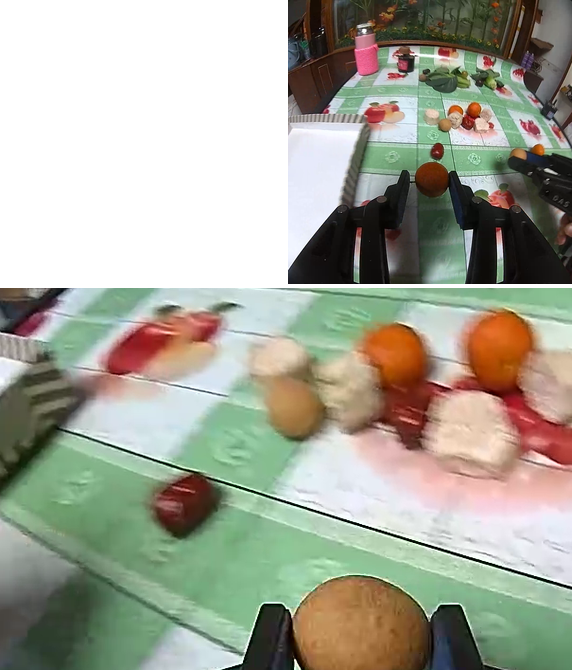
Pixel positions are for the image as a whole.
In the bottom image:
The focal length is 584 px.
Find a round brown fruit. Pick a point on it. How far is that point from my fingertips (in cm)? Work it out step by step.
Where the fingertips would meet: at (355, 637), depth ≈ 12.9 cm
Round brown fruit: at (362, 649), depth ≈ 10.4 cm
Forward = object depth - fingertip depth = 10.4 - 12.9 = -2.5 cm
Right of the fingertips ≈ 0.1 cm
Down from the fingertips ≈ -0.5 cm
Straight-line distance = √(forward² + right² + down²) = √((-2.5)² + 0.1² + (-0.5)²) = 2.6 cm
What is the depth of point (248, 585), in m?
0.198
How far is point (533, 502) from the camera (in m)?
0.197
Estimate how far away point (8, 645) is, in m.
0.196
